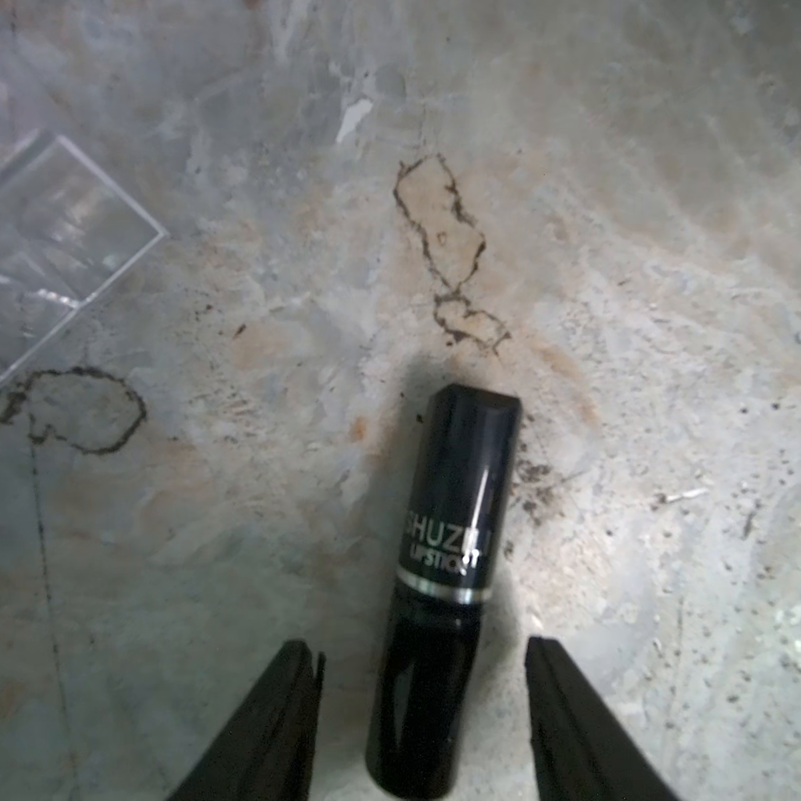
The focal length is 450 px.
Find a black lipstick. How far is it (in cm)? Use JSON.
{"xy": [449, 552], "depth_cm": 9.0}
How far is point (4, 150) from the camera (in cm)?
9.5
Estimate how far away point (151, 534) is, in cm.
9.9
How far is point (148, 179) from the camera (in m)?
0.098
